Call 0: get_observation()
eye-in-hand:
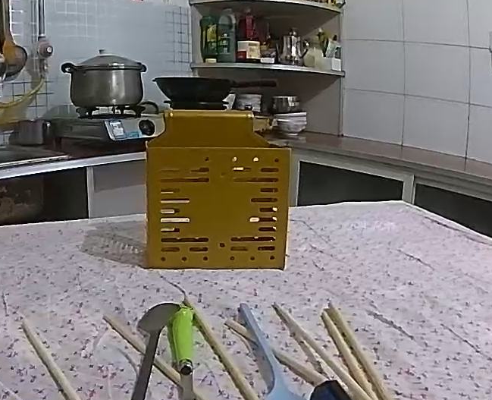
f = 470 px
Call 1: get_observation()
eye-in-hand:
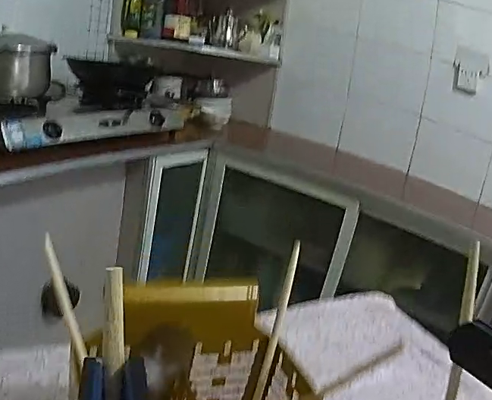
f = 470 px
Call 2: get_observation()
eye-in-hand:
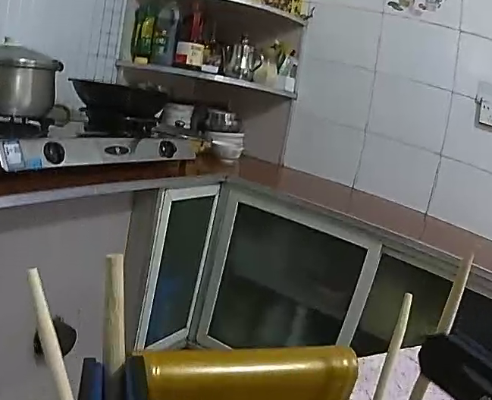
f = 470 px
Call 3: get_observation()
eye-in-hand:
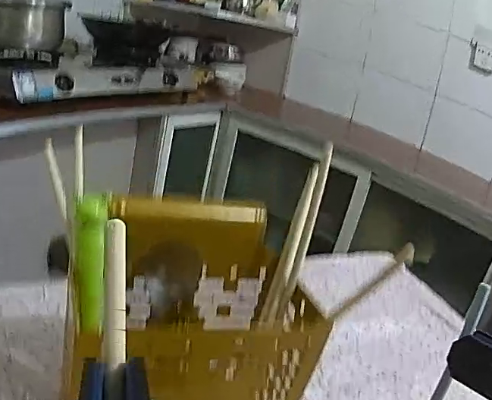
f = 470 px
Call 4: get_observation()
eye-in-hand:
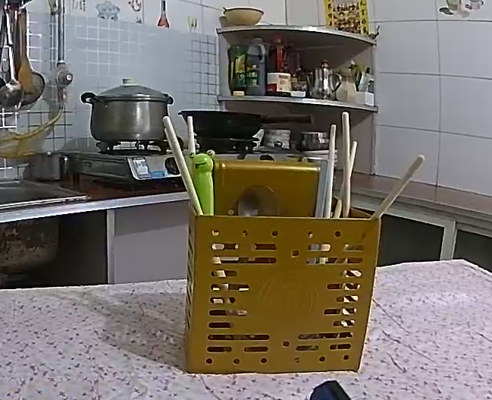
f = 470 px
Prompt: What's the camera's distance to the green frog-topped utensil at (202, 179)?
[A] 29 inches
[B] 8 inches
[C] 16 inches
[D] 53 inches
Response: [C] 16 inches

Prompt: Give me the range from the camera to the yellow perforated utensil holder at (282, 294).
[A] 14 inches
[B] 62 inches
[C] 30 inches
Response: [A] 14 inches

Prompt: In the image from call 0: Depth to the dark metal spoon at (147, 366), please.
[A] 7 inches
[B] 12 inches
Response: [B] 12 inches

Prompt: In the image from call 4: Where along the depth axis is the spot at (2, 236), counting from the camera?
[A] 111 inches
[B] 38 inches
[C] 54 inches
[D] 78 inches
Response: [B] 38 inches

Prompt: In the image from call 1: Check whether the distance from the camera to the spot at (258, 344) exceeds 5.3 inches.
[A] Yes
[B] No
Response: [A] Yes

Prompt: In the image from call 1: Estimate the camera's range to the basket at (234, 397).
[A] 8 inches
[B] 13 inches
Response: [B] 13 inches

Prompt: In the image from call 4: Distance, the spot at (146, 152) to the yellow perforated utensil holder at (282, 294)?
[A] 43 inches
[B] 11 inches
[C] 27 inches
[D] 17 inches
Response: [A] 43 inches

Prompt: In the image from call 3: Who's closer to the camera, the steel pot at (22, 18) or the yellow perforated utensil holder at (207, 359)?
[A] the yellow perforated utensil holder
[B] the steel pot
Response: [A] the yellow perforated utensil holder

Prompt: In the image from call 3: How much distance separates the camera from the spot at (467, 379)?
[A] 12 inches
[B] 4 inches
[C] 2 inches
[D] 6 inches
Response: [D] 6 inches

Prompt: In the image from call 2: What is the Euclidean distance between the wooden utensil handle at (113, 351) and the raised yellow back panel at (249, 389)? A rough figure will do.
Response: 3 inches

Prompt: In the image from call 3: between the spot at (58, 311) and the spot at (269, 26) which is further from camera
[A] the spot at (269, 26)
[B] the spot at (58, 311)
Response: [A] the spot at (269, 26)

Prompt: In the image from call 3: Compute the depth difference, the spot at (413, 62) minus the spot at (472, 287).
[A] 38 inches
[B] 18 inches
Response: [B] 18 inches

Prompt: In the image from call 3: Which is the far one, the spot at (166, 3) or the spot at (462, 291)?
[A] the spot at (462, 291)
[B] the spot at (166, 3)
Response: [B] the spot at (166, 3)

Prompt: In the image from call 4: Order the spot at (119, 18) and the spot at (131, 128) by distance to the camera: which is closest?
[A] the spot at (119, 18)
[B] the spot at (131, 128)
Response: [B] the spot at (131, 128)

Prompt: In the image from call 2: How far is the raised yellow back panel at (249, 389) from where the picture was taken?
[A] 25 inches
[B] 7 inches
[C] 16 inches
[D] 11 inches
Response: [B] 7 inches

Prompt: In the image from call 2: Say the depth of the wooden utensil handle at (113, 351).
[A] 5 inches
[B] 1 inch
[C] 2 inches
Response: [A] 5 inches

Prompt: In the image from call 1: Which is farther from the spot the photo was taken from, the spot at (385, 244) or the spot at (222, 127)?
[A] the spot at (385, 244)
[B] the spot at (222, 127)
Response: [B] the spot at (222, 127)

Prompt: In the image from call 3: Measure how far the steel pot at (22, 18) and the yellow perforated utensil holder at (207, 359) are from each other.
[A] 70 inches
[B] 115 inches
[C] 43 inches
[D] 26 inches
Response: [C] 43 inches

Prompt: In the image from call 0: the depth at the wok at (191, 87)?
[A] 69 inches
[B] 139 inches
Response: [A] 69 inches

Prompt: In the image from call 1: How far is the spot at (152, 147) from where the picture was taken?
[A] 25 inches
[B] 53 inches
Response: [B] 53 inches

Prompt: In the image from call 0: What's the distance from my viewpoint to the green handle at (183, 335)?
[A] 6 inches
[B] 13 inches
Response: [B] 13 inches

